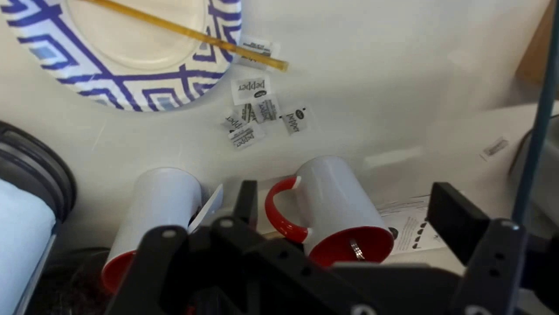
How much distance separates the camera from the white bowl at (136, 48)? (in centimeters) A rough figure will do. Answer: 26 cm, roughly.
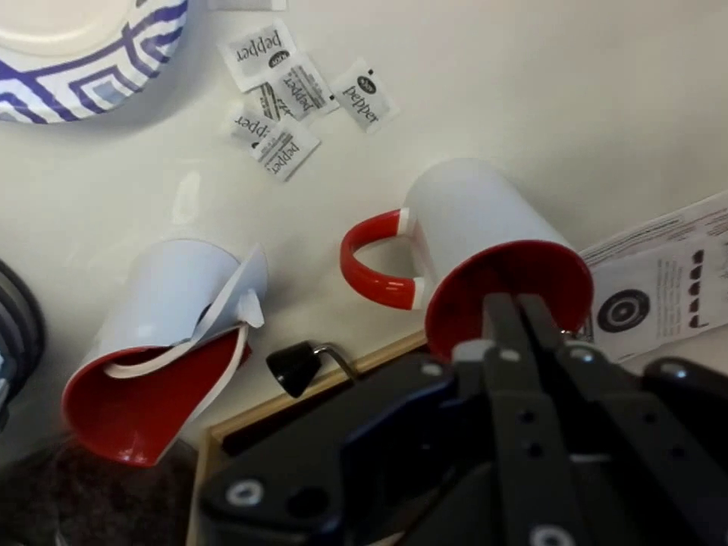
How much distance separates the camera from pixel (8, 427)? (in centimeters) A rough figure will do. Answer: 43 cm, roughly.
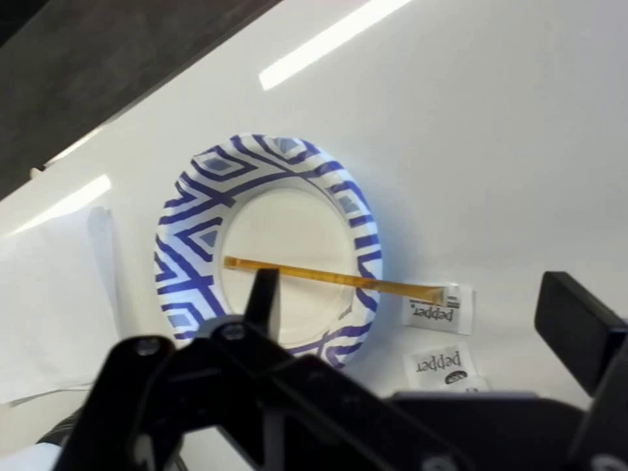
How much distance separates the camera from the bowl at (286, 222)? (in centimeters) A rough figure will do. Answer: 30 cm, roughly.
